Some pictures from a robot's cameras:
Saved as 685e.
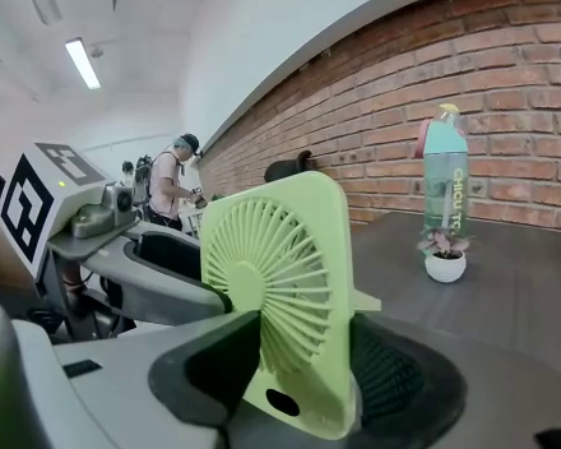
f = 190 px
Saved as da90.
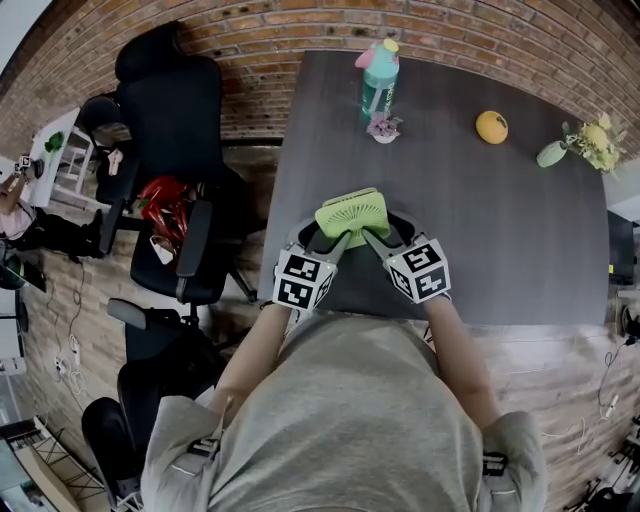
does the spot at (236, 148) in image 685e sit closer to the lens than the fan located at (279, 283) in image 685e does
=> no
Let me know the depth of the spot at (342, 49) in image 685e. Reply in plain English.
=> The spot at (342, 49) in image 685e sits 581 mm from the camera.
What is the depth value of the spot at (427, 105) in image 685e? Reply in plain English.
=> The camera sees the spot at (427, 105) in image 685e at a depth of 419 mm.
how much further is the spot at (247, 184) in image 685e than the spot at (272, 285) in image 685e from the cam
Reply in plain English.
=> Measured from the camera, the spot at (247, 184) in image 685e sits behind the spot at (272, 285) in image 685e by 1604 mm.
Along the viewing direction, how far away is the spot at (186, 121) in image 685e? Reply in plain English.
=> The range from the camera to the spot at (186, 121) in image 685e is 2947 mm.
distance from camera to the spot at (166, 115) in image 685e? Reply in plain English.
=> Seen from the camera, the spot at (166, 115) in image 685e lies at a depth of 3410 mm.
